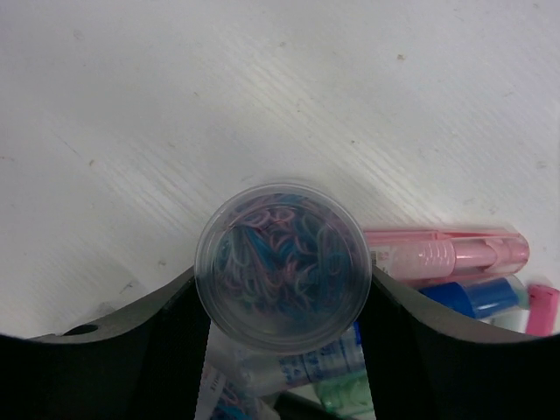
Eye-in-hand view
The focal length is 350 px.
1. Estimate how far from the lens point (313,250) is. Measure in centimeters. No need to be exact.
~12 cm.
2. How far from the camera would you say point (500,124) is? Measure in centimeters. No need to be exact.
~16 cm.
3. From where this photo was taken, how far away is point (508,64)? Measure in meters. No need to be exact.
~0.15 m.
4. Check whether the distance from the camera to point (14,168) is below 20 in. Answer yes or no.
Yes.
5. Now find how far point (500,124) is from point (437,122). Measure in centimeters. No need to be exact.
~3 cm.
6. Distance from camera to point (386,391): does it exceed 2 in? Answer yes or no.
Yes.
